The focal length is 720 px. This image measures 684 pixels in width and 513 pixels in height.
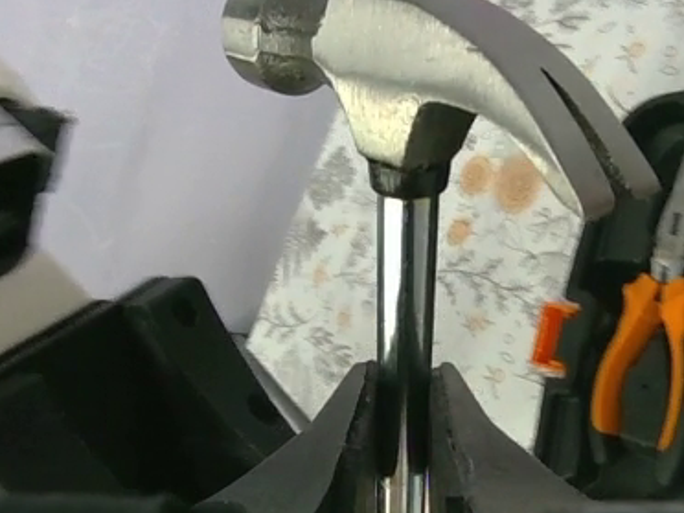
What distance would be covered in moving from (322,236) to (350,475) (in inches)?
20.89

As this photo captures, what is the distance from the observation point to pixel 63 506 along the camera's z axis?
35 millimetres

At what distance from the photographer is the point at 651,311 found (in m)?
0.322

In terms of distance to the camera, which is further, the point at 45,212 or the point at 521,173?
the point at 45,212

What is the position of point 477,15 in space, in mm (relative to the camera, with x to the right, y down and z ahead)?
(18, -32, 96)

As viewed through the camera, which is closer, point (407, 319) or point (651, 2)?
point (407, 319)

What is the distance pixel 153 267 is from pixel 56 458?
0.535 metres

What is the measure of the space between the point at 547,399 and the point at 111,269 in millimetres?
445

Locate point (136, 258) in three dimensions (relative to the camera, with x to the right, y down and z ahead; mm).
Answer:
(-184, 2, 672)

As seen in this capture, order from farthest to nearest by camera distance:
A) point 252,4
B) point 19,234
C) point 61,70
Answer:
point 61,70 > point 19,234 > point 252,4

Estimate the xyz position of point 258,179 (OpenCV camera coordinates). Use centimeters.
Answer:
(-7.8, -7.3, 69.7)

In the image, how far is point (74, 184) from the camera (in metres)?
0.626

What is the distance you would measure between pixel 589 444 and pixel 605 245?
97 mm

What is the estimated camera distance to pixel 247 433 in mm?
187

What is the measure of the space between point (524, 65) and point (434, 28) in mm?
13

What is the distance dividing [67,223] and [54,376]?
0.489 meters

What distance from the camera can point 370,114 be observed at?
107mm

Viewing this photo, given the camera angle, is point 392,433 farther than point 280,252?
No

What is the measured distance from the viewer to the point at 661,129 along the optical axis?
34.7 cm

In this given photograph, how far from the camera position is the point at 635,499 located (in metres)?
0.315

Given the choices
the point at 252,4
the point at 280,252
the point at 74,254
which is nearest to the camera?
the point at 252,4

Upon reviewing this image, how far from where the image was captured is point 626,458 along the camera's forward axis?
323 millimetres

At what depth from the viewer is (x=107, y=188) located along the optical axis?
0.639 metres
